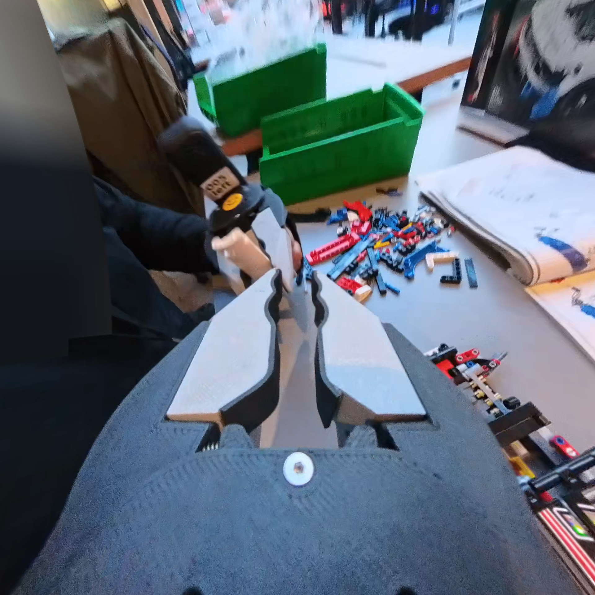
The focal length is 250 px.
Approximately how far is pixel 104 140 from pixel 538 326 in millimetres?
1231

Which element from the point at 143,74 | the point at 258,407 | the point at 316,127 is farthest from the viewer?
the point at 143,74

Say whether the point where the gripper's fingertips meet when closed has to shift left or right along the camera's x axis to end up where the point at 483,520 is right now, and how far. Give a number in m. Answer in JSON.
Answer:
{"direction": "right", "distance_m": 0.033}

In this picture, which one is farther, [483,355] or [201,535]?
[483,355]

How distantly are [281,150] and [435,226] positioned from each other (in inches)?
16.43

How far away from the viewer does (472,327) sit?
0.278 m

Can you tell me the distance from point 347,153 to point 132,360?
0.444 m

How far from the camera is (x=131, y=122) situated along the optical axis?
2.809 feet

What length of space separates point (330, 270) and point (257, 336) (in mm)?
292

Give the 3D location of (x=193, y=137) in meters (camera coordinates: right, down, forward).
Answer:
(-0.090, -0.139, 0.217)

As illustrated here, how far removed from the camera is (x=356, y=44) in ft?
3.223

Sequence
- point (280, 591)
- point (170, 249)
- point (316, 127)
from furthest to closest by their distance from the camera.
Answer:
point (316, 127)
point (170, 249)
point (280, 591)

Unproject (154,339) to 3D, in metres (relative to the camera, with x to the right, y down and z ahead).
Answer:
(-0.166, 0.048, 0.290)

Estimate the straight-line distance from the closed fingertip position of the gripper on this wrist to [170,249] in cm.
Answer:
33.0

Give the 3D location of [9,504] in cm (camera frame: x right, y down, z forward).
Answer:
(-17.5, 12.6, 15.2)

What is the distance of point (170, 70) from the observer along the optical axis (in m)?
2.529

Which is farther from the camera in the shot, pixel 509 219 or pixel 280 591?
pixel 509 219

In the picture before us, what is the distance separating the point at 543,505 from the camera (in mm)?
141

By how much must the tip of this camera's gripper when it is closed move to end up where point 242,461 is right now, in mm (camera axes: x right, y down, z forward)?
(-11, 47, -102)

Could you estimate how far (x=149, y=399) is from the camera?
0.067 metres

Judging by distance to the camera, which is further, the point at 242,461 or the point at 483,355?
the point at 483,355

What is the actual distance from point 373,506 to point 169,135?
27.7 centimetres

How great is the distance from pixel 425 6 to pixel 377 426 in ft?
12.519

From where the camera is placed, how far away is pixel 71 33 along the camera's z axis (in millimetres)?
734

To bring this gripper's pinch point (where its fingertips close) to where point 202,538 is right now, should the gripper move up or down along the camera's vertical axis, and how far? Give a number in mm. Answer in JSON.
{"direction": "down", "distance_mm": 54}

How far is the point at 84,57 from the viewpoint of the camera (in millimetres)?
742

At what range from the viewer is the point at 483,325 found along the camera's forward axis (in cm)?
27.6
